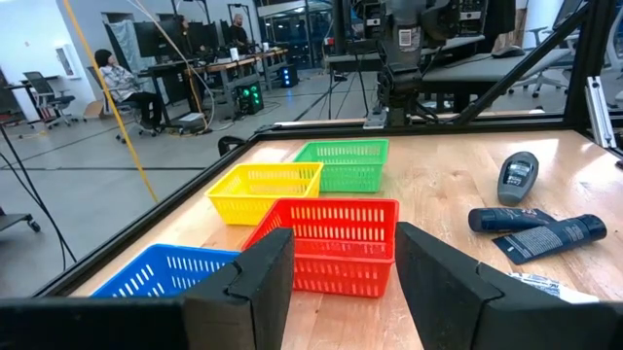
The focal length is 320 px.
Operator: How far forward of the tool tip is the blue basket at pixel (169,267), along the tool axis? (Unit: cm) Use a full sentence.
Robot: The gripper's remaining advance to be level with the blue basket at pixel (169,267) is 18.9 centimetres.
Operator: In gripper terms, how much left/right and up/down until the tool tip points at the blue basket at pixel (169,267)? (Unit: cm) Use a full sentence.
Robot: Lining the jaws up with the blue basket at pixel (169,267) requires a translation of 16.7 centimetres left and 15.2 centimetres down.
